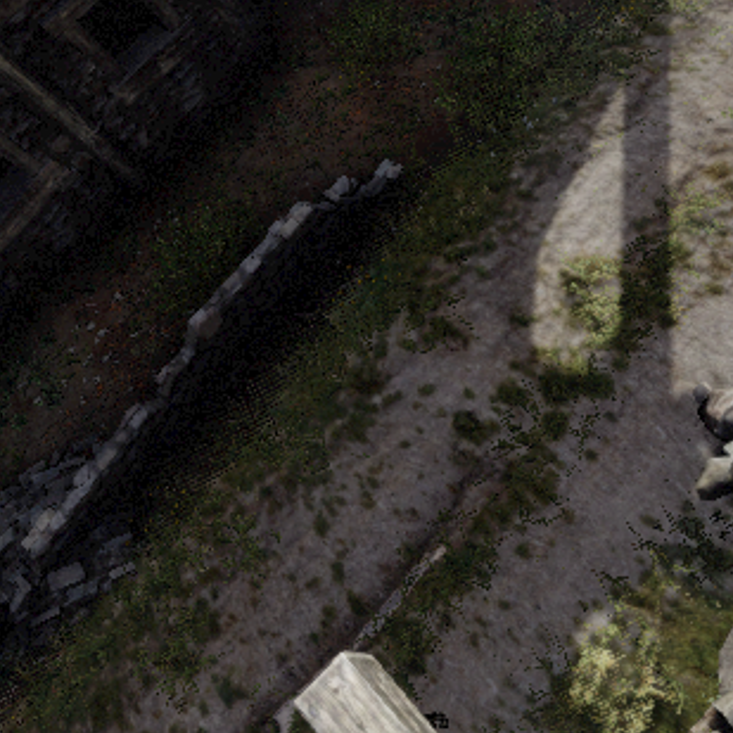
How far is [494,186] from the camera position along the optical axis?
8.22m

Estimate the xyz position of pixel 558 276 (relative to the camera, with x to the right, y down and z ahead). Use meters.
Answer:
(1.87, -0.89, 7.47)

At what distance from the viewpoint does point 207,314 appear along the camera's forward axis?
25.2ft

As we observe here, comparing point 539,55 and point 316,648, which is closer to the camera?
point 316,648

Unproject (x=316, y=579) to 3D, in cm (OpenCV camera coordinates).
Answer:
(-46, 195, 695)

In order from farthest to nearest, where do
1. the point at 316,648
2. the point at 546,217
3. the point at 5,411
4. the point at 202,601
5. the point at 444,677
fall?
the point at 5,411, the point at 546,217, the point at 202,601, the point at 316,648, the point at 444,677

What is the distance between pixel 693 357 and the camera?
22.1 ft

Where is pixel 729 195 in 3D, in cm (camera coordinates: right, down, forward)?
(344, -163, 729)

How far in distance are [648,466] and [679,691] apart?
173 cm

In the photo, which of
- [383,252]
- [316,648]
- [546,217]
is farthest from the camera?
[383,252]

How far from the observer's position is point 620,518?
20.8 feet

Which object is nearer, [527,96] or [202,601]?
[202,601]

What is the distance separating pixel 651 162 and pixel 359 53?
4051mm

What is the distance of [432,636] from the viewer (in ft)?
21.1

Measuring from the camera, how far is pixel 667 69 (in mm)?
8148

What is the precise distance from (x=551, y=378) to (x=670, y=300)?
4.23 ft

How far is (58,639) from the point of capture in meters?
7.54

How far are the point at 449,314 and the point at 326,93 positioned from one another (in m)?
3.83

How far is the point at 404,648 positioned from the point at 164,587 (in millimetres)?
2475

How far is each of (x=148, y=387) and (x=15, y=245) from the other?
8.58 ft

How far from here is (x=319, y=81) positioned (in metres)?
9.92

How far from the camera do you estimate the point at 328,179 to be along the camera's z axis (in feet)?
30.2

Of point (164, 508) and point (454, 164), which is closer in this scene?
point (164, 508)
